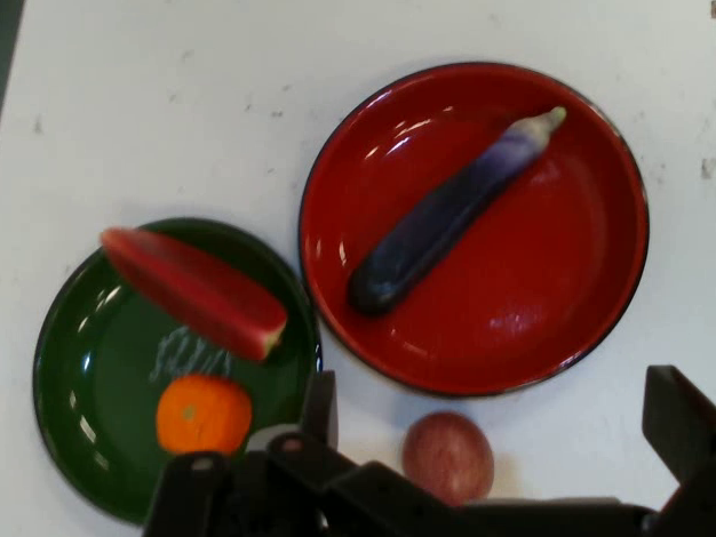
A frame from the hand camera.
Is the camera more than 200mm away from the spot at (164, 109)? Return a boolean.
True

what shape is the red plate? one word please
round

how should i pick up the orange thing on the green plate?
close the fingers gently around its sides so it doesn't get squashed or roll away.

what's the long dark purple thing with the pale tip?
it's an eggplant.

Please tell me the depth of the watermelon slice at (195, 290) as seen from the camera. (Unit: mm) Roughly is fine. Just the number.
467

